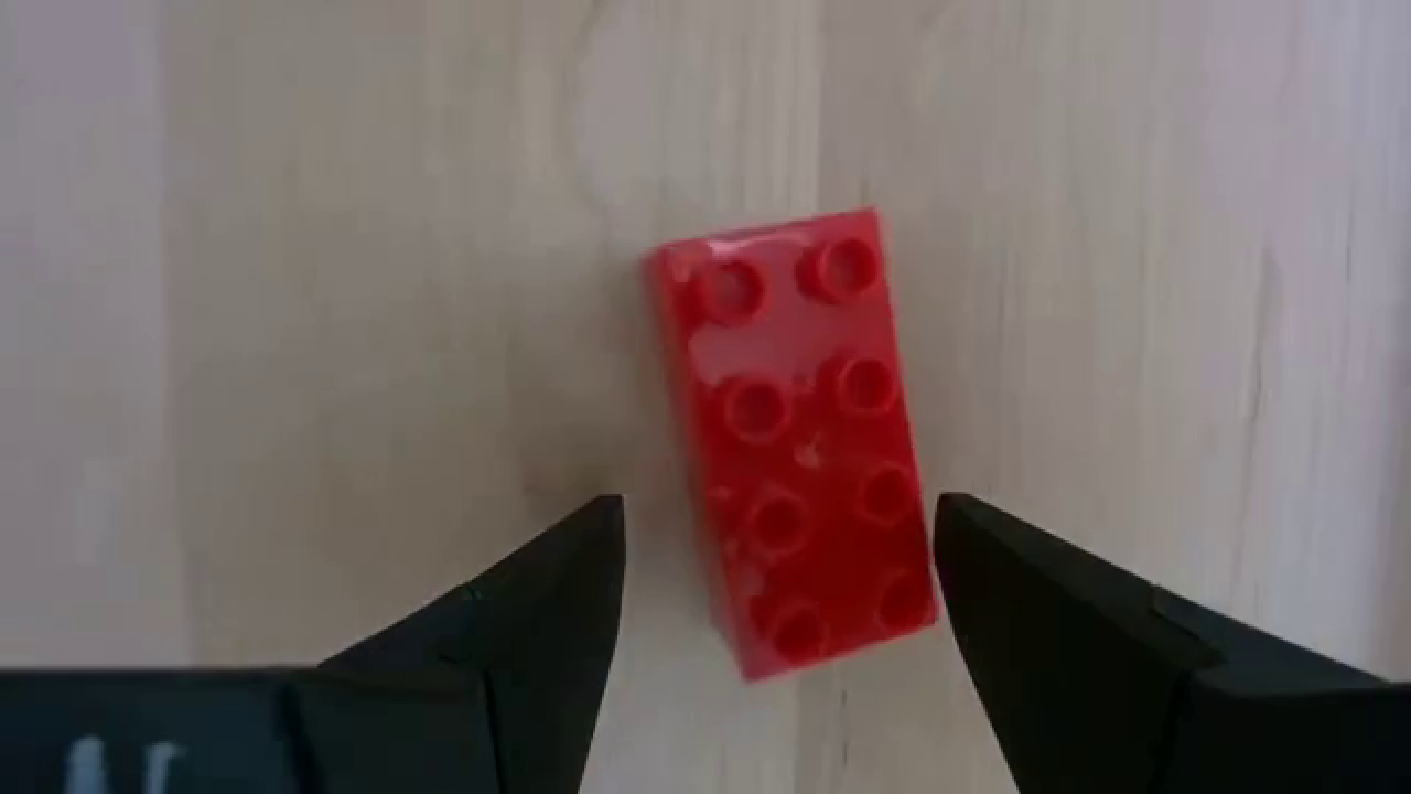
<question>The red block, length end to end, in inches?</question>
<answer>2.2in.</answer>
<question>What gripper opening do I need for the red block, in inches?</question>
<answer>1.1in.</answer>
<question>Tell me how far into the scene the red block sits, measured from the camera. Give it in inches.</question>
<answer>3.6in.</answer>
